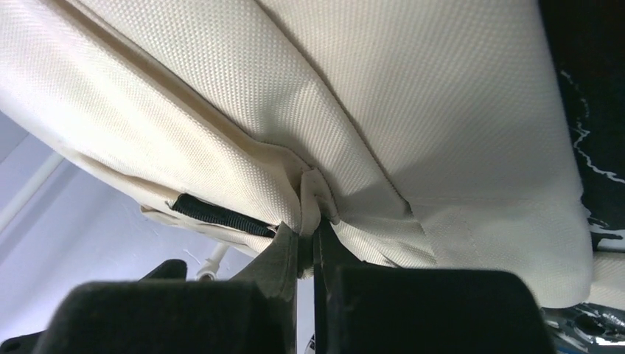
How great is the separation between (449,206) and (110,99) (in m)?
0.122

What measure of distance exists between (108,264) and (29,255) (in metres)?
0.158

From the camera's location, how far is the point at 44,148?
0.733 metres

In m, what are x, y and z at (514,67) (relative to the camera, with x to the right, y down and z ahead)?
(0.040, -0.022, 0.062)

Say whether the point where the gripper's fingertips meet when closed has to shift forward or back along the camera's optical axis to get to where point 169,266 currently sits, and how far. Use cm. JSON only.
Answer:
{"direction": "forward", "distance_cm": 6.0}

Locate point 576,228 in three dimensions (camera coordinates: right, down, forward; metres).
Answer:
(0.081, 0.015, 0.097)

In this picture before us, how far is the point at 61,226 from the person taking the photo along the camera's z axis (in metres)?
0.731

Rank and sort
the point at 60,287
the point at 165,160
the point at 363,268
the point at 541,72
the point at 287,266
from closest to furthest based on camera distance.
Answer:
the point at 363,268, the point at 541,72, the point at 287,266, the point at 165,160, the point at 60,287

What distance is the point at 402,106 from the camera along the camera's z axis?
0.261 feet

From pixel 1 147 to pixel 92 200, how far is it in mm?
202

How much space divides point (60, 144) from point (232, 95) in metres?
0.163

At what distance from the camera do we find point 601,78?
0.214 feet

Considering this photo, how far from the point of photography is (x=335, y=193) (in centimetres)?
12.2

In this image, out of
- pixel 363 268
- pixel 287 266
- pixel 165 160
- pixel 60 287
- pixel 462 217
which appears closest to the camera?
pixel 363 268

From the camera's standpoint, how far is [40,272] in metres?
0.707

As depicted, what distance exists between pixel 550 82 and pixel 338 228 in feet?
0.322

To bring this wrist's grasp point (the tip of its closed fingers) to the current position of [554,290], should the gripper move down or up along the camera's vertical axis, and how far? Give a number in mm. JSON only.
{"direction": "down", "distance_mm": 25}

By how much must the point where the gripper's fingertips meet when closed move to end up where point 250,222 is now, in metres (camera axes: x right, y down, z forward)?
(-0.028, 0.001, 0.004)

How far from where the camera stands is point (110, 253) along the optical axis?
75.6 cm

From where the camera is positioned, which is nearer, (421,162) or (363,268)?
(363,268)

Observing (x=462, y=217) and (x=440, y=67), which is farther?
(x=462, y=217)

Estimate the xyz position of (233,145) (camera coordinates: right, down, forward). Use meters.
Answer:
(-0.025, -0.011, 0.102)

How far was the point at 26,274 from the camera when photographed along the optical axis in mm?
698

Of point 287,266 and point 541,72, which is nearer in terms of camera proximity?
point 541,72

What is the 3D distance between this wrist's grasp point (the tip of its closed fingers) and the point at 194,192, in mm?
58

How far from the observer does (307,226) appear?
12.0 centimetres

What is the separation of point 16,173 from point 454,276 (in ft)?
3.159
